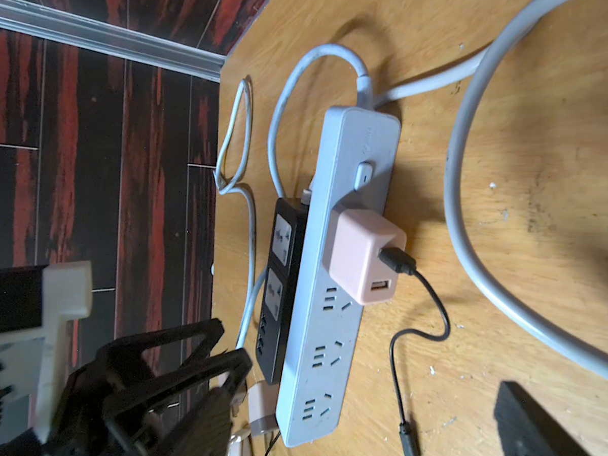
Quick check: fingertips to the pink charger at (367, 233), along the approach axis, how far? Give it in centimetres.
8.8 centimetres

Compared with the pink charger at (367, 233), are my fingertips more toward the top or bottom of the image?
bottom

